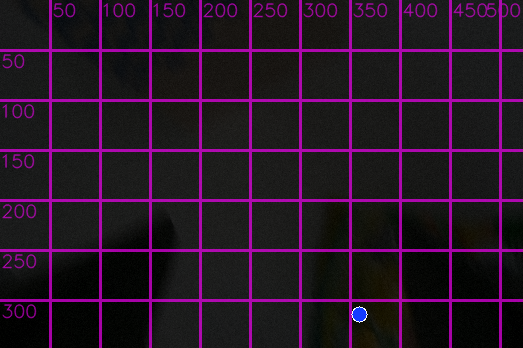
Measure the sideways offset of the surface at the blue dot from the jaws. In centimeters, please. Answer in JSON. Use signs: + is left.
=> {"left_cm": -4.8}
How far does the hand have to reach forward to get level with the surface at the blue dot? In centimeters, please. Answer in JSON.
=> {"answer_cm": 3.2}
